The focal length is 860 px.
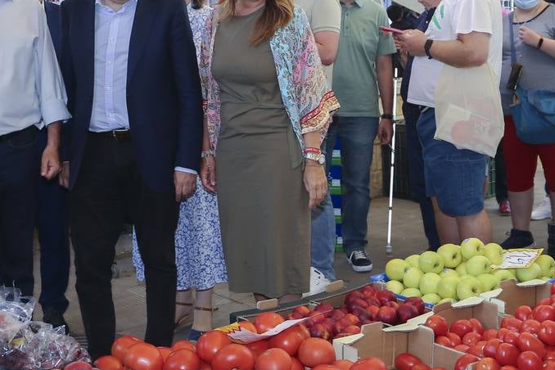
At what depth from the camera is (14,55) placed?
331cm

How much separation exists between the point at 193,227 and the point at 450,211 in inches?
47.7

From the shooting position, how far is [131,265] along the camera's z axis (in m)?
5.58

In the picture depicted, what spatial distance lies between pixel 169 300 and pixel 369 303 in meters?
0.93

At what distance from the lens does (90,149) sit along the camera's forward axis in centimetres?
321

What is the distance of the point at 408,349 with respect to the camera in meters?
2.73

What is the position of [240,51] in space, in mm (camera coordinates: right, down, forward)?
(-132, -471, 3072)

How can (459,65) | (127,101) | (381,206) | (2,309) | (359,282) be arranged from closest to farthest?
1. (2,309)
2. (127,101)
3. (459,65)
4. (359,282)
5. (381,206)

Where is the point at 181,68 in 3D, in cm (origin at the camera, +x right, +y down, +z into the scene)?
(-35, -43, 319)

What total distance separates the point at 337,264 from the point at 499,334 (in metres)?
2.90

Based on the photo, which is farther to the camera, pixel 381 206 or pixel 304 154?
pixel 381 206

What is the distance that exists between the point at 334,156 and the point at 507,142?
1.08 meters

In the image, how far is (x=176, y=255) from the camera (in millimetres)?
3977

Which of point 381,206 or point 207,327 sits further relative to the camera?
point 381,206

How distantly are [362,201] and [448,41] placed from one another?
1.76 metres

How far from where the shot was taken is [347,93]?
507cm

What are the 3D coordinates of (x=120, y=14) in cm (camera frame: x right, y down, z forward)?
(-58, -63, 319)

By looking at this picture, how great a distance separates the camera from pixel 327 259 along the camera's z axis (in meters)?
4.65

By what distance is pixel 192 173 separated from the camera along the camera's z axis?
3210 millimetres

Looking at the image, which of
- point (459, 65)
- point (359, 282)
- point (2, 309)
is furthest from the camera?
point (359, 282)

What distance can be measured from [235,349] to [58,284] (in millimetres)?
2221

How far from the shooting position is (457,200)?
3967mm

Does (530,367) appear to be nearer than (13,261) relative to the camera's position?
Yes
